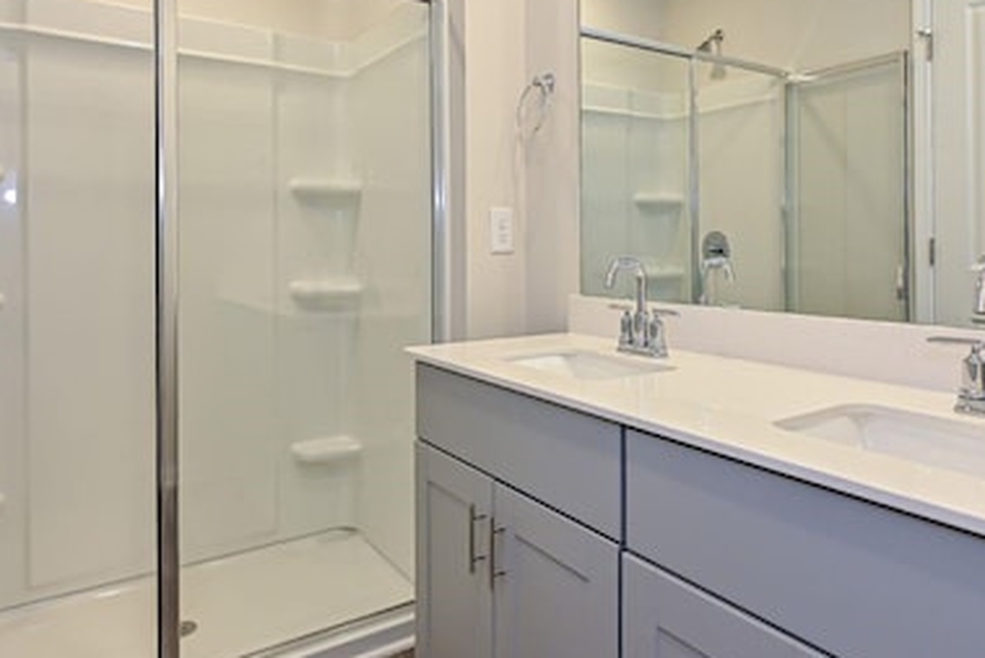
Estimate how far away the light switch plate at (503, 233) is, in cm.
209.6
